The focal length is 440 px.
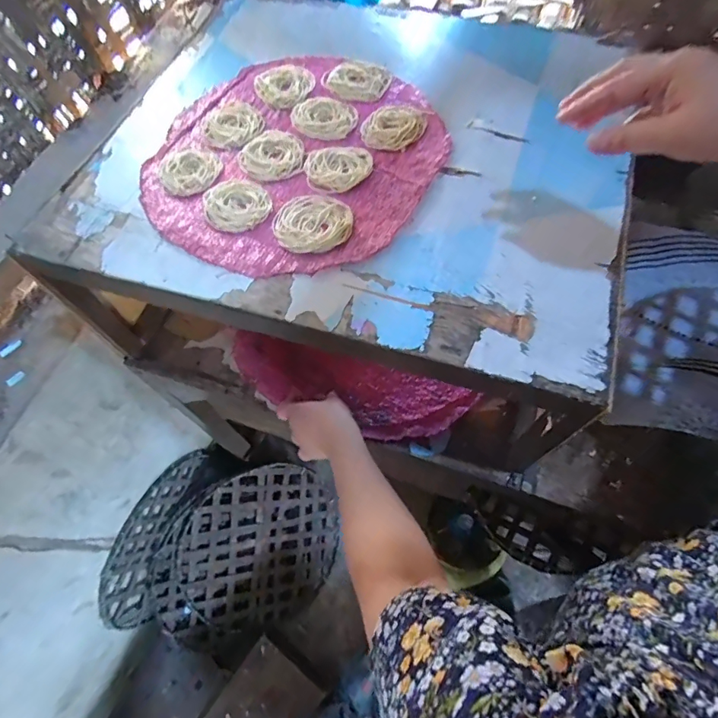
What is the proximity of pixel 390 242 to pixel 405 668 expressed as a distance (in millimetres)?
348

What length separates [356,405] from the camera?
607mm

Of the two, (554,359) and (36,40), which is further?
(36,40)

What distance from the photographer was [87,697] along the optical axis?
956 mm

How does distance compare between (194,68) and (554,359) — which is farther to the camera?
(194,68)

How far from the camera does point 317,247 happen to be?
1.435 ft

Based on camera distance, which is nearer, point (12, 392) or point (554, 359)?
point (554, 359)

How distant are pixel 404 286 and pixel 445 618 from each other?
0.888 feet

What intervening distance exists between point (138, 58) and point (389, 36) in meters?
0.458

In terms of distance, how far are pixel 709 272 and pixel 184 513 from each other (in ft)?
3.757

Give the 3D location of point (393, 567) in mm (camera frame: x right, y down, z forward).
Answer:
(28, 168, 357)

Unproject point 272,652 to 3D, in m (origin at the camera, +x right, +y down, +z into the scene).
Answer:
(-0.206, 0.699, 1.057)

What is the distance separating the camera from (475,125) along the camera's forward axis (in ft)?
1.674

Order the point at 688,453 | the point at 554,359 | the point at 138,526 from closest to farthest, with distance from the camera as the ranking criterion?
the point at 554,359, the point at 688,453, the point at 138,526

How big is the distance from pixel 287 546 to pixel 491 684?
1.034m

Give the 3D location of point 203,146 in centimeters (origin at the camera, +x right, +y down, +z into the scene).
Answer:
(-18.3, -25.0, 52.3)

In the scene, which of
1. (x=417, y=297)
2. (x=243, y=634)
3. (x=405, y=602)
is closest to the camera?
(x=405, y=602)

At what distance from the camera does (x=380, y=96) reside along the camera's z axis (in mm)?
554

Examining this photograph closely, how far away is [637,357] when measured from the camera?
62.2cm

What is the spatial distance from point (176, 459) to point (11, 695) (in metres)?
0.471

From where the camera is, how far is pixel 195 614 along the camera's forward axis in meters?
1.052

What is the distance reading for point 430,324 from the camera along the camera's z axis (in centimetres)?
39.4

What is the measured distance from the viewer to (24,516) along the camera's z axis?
676 mm
